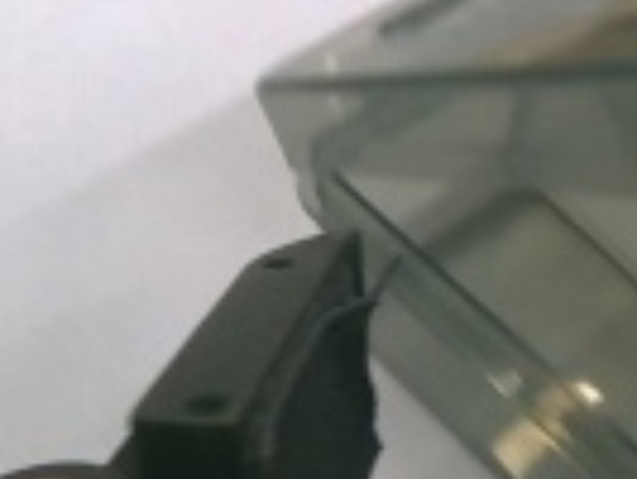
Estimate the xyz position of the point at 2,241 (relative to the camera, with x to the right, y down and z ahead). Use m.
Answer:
(-0.051, 0.001, 0.188)

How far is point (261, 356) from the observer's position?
0.08m

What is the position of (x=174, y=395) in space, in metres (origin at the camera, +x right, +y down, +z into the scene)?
(-0.010, 0.011, 0.079)

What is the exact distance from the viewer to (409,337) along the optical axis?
6.22 inches

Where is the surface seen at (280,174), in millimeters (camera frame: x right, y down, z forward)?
(-6, -12, 196)

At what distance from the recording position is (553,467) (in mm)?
144

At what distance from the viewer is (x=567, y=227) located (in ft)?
0.62

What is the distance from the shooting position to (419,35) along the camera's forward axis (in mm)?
212

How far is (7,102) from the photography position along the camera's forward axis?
0.20 meters

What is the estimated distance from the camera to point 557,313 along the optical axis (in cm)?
17.8

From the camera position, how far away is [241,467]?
0.07 m

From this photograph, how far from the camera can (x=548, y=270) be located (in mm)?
183
